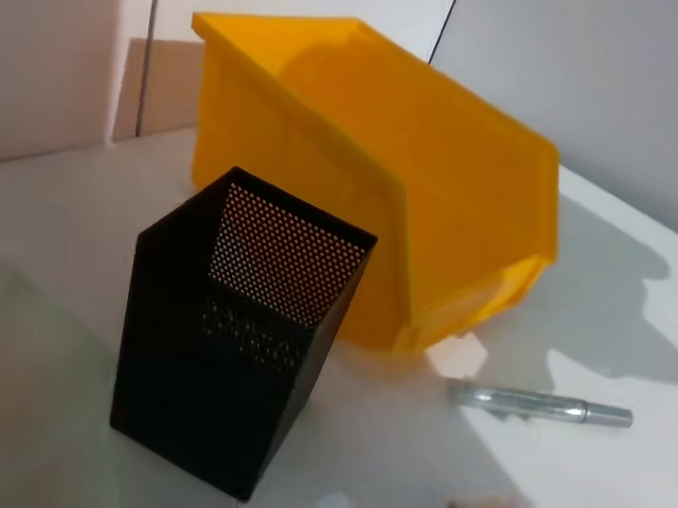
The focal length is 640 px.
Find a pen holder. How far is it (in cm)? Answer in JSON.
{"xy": [234, 359], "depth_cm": 23.6}
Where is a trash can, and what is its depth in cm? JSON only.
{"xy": [393, 192], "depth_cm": 29.5}
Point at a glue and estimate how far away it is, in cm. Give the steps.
Position in the image: (540, 404)
Edge pixels: (449, 391), (633, 419)
Size in the image = √((633 − 449)² + (419 − 391)²) = 186 px
True size ≈ 10.9 cm
Distance = focal length × true size / size in the image = 640 × 10.9 / 186 = 37.5 cm
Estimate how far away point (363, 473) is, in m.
0.305
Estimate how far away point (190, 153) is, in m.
0.484
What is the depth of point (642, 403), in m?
0.404
